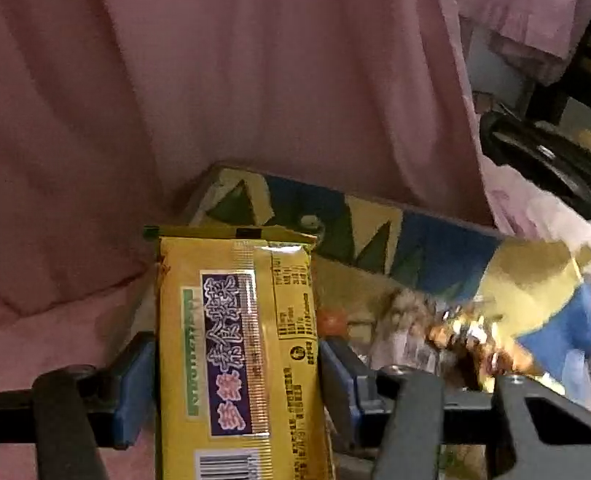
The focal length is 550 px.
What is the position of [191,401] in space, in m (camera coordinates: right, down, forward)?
(-0.027, 0.043, 0.137)

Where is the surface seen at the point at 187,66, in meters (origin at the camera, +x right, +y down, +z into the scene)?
(-0.083, -0.135, 0.401)

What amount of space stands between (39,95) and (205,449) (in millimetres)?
354

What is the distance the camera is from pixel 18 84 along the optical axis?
36.6 cm

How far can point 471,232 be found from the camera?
0.483 metres

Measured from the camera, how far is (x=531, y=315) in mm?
447

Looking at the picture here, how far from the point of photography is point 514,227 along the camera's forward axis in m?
0.500

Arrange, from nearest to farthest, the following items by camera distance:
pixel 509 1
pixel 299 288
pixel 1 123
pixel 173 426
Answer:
pixel 173 426
pixel 299 288
pixel 1 123
pixel 509 1

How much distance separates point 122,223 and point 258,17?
21.3 cm

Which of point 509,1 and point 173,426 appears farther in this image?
point 509,1

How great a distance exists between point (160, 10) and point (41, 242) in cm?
21.1

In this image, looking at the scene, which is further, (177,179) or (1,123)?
(177,179)

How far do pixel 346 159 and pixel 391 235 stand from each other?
8.0 centimetres

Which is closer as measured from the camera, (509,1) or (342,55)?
(342,55)

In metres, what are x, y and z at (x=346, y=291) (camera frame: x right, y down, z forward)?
(0.042, 0.042, 0.441)

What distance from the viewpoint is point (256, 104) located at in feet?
1.525

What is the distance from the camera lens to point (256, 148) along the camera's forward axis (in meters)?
0.490

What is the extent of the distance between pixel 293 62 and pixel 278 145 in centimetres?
7.9

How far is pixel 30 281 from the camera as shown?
0.382m

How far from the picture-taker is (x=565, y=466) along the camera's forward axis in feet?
0.218

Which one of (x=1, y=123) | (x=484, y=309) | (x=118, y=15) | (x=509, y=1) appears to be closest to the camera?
(x=118, y=15)

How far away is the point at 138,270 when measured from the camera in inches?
17.12

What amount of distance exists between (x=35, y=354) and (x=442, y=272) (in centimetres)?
34.1
